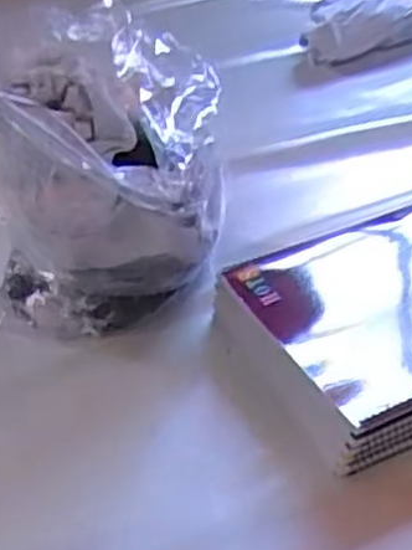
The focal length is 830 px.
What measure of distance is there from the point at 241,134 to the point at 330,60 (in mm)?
221

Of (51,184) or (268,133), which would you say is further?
(268,133)

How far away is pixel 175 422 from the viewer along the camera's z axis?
0.69 metres

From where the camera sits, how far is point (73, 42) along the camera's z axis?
2.135ft

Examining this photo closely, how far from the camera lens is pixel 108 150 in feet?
2.10

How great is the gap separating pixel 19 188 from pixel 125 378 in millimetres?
176

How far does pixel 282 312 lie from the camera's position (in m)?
0.68

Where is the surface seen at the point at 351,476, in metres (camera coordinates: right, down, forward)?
(0.107, 0.147, 0.597)

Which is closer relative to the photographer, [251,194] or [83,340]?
[83,340]

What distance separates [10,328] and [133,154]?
200mm

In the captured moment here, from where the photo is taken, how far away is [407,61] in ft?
3.66

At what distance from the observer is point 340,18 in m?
1.08

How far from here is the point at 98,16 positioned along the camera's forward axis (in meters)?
0.66

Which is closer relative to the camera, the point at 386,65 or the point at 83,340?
the point at 83,340

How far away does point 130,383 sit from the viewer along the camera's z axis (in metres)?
0.69

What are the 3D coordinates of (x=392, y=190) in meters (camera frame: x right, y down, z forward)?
(0.196, -0.087, 0.885)

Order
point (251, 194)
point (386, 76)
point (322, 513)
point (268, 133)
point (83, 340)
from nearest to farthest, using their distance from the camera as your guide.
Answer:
1. point (322, 513)
2. point (83, 340)
3. point (251, 194)
4. point (268, 133)
5. point (386, 76)

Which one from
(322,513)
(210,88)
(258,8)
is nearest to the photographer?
(322,513)

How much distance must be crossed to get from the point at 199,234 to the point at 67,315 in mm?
140

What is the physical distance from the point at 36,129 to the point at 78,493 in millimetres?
318

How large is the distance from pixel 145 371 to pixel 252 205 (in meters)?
0.23

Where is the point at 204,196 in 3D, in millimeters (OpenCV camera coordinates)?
(-1, -59, 644)

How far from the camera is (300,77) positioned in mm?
1092
